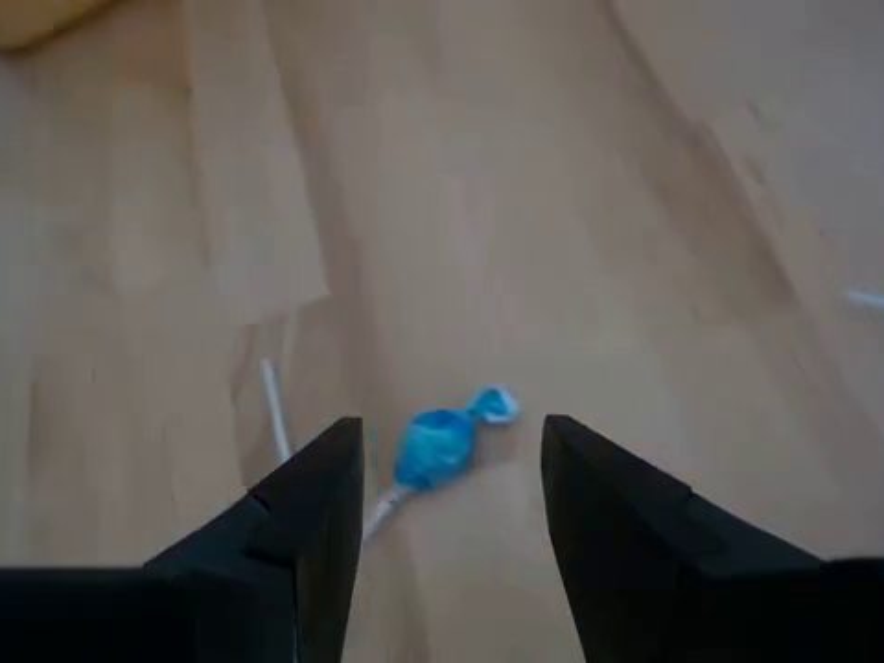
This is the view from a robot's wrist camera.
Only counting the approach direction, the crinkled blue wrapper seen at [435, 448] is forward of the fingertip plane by 5.9cm.
